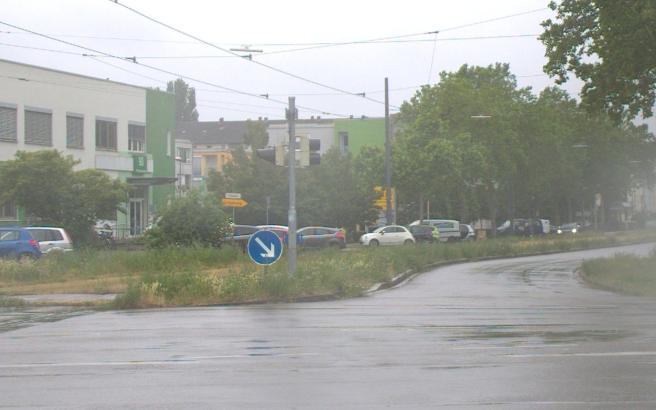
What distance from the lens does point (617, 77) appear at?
55.1 m

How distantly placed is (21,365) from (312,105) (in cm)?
1801

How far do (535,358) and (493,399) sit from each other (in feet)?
12.8

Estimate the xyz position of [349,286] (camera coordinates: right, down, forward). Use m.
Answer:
(0.38, 1.42, 33.49)

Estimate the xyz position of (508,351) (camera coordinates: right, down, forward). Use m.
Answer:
(1.90, 1.54, 20.07)

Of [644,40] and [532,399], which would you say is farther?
[644,40]

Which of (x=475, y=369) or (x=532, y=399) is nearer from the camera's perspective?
(x=532, y=399)

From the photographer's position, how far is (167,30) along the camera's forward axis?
105 ft

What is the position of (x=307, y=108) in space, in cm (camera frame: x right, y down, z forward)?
(-38, -180, 3585)

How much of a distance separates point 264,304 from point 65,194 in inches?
1723

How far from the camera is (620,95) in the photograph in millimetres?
55242

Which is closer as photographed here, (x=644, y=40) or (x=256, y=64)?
(x=256, y=64)

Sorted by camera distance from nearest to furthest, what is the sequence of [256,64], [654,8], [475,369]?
[475,369], [256,64], [654,8]

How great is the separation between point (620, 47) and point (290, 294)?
25931 millimetres

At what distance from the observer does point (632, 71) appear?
5480 cm

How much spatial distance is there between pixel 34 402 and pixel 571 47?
3886 cm

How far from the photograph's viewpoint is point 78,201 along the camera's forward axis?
242 ft

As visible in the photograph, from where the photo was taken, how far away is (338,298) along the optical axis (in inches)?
1274

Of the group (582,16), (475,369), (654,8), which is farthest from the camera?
(582,16)

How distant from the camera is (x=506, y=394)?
15.5 m

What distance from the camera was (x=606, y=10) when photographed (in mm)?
52675

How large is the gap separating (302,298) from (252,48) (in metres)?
4.26

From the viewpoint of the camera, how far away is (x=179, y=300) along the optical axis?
30.6 meters
